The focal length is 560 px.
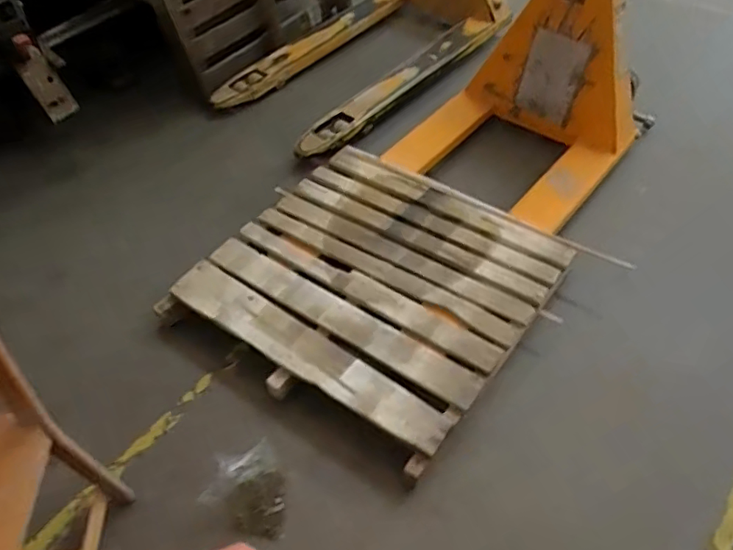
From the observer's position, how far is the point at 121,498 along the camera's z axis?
146.9 cm

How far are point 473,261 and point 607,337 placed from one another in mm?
489

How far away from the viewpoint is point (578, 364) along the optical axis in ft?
5.656

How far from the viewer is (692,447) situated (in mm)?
1547

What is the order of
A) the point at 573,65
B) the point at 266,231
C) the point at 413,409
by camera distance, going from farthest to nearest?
the point at 573,65 → the point at 266,231 → the point at 413,409

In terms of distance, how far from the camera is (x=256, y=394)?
1.646 metres

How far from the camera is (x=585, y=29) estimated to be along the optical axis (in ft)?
6.774

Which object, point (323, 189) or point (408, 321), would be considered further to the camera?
point (323, 189)

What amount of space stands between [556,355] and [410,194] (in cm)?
75.8

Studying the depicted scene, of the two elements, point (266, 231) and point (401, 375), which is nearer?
point (401, 375)

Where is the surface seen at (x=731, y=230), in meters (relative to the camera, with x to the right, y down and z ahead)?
(1.296, -0.158, 1.995)

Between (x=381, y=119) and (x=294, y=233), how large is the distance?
84.1 centimetres

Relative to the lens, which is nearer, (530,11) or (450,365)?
(450,365)

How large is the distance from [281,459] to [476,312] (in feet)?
2.290

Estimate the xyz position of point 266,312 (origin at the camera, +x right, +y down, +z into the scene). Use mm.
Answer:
(-302, 115, 1703)

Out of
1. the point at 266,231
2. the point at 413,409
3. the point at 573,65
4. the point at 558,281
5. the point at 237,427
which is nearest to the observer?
the point at 413,409

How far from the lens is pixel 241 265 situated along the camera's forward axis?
1.854 m

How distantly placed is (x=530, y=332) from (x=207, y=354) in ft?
3.337

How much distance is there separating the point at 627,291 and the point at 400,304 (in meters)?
0.779

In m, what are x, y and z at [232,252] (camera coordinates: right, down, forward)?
(-0.459, -0.077, 1.923)

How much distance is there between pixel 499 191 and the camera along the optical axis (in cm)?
228.9

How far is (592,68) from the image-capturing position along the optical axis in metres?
2.136

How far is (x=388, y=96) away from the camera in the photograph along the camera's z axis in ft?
8.488
